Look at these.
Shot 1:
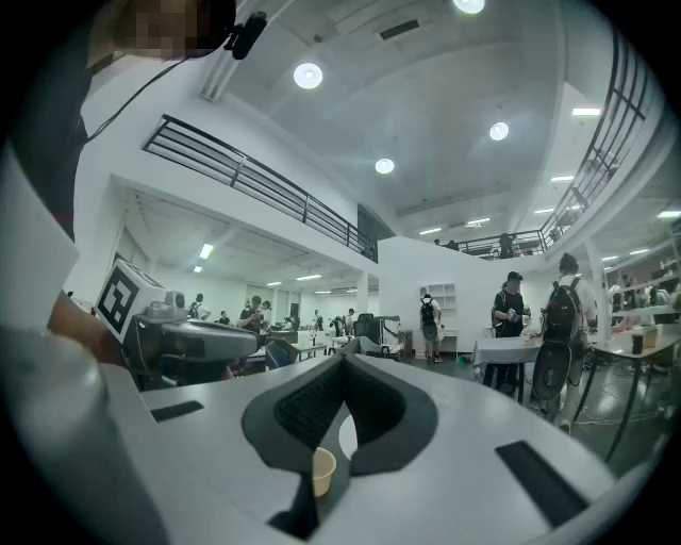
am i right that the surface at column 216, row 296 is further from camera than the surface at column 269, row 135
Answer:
Yes.
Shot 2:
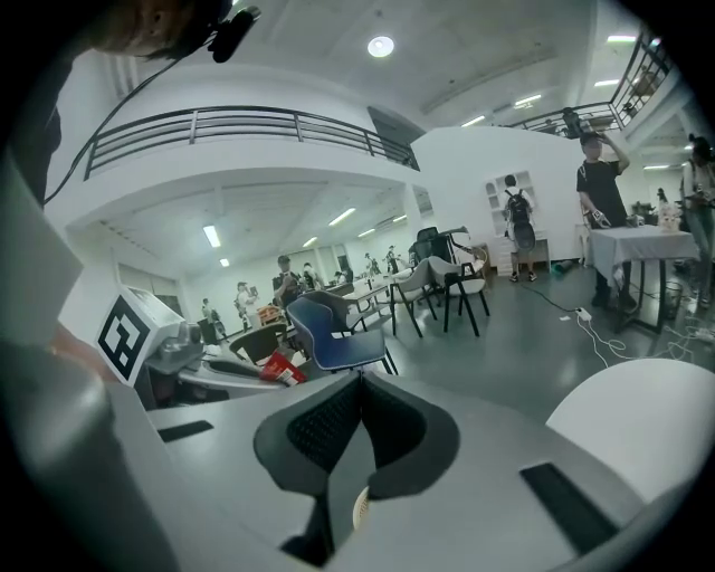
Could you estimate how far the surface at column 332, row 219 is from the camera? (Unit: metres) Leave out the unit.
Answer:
4.77
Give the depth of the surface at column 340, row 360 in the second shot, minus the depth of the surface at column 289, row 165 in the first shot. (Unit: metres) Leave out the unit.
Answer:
-2.36
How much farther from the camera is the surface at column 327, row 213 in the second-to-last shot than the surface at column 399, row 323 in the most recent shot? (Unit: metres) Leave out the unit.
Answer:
1.93
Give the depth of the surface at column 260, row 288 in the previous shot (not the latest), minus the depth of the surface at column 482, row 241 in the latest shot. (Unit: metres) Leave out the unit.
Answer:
2.76
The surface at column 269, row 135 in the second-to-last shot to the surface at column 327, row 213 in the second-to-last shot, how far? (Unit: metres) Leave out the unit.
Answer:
2.47
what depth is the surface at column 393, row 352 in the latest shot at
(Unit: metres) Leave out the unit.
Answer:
1.67
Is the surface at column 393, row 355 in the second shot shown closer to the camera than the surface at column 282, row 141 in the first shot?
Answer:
Yes.
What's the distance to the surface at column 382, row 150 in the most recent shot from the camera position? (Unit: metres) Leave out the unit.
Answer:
3.51
